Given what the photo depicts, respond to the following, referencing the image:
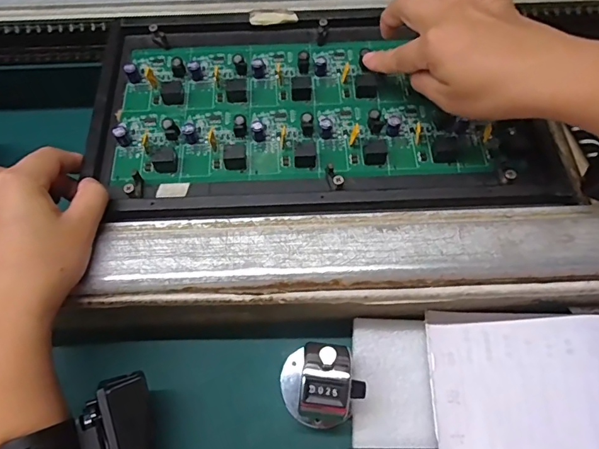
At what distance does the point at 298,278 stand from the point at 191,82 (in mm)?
192

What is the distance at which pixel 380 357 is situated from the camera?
30.9 cm

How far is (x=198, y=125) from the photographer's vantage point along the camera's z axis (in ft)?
1.141

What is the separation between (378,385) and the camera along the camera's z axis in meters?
0.304

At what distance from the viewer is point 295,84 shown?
1.150 ft

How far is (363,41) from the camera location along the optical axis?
38.9 centimetres

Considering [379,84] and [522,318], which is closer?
[522,318]

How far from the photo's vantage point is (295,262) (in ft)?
0.927

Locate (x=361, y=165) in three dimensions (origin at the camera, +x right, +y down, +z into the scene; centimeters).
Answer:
(4.5, -4.2, 33.1)

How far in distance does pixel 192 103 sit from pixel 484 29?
0.212 metres

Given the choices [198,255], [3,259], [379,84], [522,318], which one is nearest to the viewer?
[3,259]

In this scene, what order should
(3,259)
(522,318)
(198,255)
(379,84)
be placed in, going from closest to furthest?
(3,259) → (198,255) → (522,318) → (379,84)

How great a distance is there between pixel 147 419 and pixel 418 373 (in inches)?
6.89

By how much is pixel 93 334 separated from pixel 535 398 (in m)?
0.304

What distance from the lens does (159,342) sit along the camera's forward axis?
1.078 ft

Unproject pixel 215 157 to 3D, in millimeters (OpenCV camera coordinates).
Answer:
(-61, -48, 334)

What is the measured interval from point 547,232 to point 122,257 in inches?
10.54

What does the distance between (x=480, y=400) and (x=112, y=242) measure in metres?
0.255

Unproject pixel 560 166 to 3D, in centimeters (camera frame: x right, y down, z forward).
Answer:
(17.6, -3.9, 31.3)

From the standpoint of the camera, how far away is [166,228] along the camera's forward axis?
0.298 metres

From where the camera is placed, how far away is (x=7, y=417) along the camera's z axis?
0.221 metres

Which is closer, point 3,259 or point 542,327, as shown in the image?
point 3,259

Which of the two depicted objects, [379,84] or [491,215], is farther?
[379,84]
